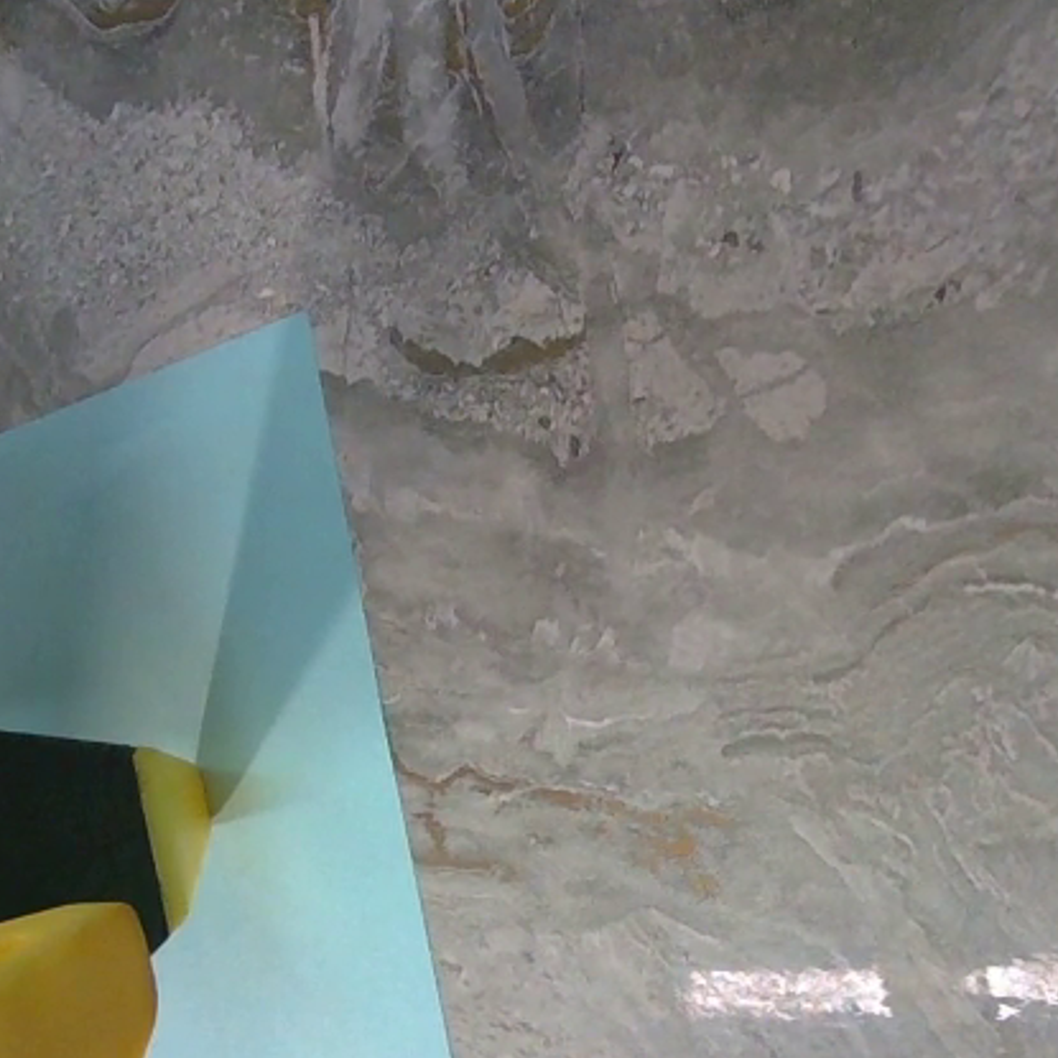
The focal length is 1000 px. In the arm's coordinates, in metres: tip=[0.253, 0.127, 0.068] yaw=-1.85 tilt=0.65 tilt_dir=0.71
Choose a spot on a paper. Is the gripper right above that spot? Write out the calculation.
Paper: pixel (126, 569)
Going straight down, the gripper lands at: (850, 786)
Offset right in the picture ≈ -0.166 m
Offset up in the picture ≈ 0.025 m
Picture right, in the arm's axes = (cos(yaw), sin(yaw)) = (cos(-1.85), sin(-1.85)) = (-0.276, -0.961)
Picture up, in the arm's axes = (-sin(yaw), cos(yaw)) = (0.961, -0.276)
Move = offset right · picture right + offset up · picture up = -0.166 · (-0.276, -0.961) + 0.025 · (0.961, -0.276) = (0.070, 0.153) m
Goal = tip + move = (0.253, 0.127) + (0.070, 0.153) = (0.323, 0.280) m
Distance to move = √(0.070² + 0.153²) = 0.168 m
Lined up (within 0.02 m)? 0.168 ≥ 0.02, so no
